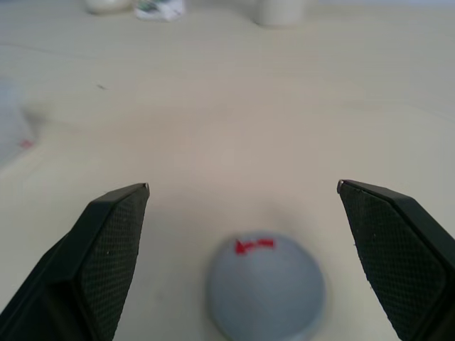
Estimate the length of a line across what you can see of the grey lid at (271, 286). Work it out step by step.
True size: about 5.4 cm
Endpoints: (205, 286), (325, 286)
Size in the image = 325 - 205 = 120 px
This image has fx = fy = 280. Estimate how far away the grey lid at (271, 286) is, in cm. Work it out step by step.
Distance from the camera = focal length * true size / size in the image = 280 * 5.4 / 120 = 12.6 cm
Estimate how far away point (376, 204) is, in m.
0.08
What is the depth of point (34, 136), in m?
0.24
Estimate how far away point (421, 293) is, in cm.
6.2
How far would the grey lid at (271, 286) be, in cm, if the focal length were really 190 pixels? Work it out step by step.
Distance from the camera = focal length * true size / size in the image = 190 * 5.4 / 120 = 8.6 cm
